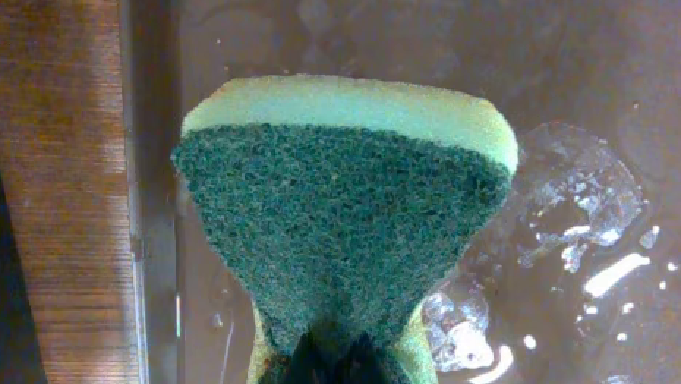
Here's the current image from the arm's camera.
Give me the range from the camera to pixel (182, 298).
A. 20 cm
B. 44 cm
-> A
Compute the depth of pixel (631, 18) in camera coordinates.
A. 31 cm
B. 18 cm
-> B
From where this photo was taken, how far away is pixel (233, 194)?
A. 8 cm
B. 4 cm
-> A
